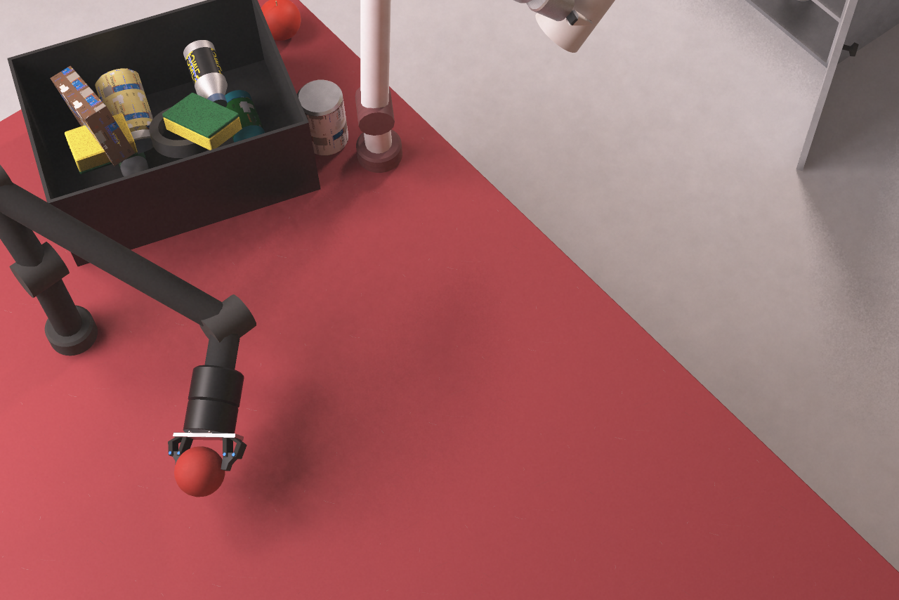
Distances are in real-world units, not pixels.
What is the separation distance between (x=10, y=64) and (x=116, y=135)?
0.24m

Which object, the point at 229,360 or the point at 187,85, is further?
the point at 187,85

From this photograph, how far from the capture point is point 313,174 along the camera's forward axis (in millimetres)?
2158

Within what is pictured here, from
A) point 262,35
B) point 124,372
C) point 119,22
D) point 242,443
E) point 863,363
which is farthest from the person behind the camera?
point 119,22

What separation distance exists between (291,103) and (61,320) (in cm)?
48.9

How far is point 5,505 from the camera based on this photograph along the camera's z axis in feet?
6.31

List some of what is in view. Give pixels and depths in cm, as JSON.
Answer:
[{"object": "jar", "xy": [128, 102], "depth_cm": 213.5}, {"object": "bottle", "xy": [206, 71], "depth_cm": 214.0}]

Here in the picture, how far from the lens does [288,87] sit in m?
2.11

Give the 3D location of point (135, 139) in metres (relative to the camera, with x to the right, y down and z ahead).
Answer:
(-0.489, -0.250, 2.127)

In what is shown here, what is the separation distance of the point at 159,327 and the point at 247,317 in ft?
0.79

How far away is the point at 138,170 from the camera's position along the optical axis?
217.5cm

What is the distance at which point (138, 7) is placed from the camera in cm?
326.1

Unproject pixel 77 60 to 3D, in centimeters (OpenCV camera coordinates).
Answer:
(-59.5, -38.4, 218.2)

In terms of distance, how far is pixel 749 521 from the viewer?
6.173ft

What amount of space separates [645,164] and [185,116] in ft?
4.01

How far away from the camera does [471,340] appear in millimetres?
2043

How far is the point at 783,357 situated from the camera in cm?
272.2

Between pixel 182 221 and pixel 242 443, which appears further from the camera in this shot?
pixel 182 221
